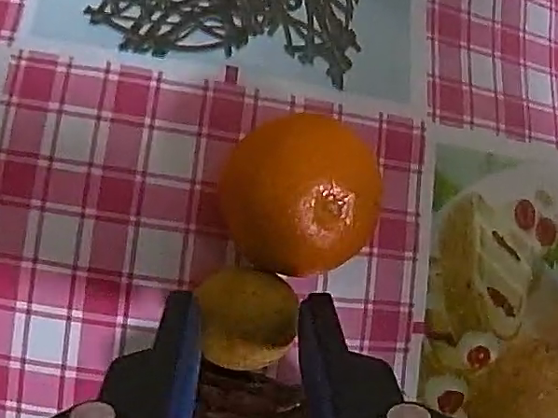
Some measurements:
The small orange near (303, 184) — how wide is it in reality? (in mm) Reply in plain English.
About 38 mm.
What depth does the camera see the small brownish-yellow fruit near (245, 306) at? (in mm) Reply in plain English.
It's roughly 127 mm from the lens.
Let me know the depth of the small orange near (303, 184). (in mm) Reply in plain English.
That's 125 mm.
